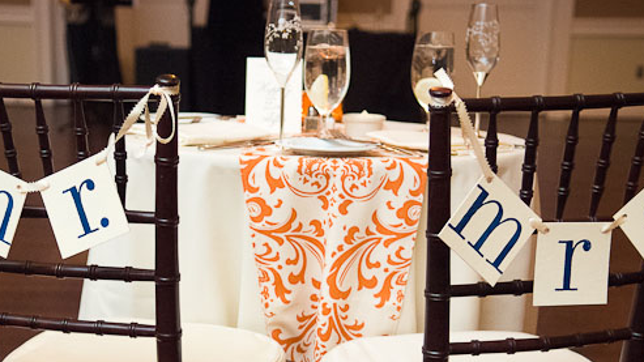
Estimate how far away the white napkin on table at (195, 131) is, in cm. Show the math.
Opposite edges: (130, 131), (275, 132)
Real size ≈ 27.8 cm
Apparent size = √((275 - 130)² + (132 - 131)²) = 145 px
Focal length ≈ 930 px
Depth = focal length · real size / apparent size = 930 · 27.8 / 145 = 178.3 cm
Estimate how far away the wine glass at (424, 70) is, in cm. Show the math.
Opposite edges: (427, 32), (427, 122)
Real size ≈ 17.0 cm
Apparent size = 122 - 32 = 90 px
Depth = focal length · real size / apparent size = 930 · 17.0 / 90 = 175.7 cm
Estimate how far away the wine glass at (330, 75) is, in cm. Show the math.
Opposite edges: (327, 26), (327, 136)
Real size ≈ 19.6 cm
Apparent size = 136 - 26 = 110 px
Depth = focal length · real size / apparent size = 930 · 19.6 / 110 = 165.7 cm
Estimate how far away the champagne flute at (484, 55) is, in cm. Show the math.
Opposite edges: (479, 2), (479, 97)
Real size ≈ 18.6 cm
Apparent size = 97 - 2 = 95 px
Depth = focal length · real size / apparent size = 930 · 18.6 / 95 = 182.1 cm
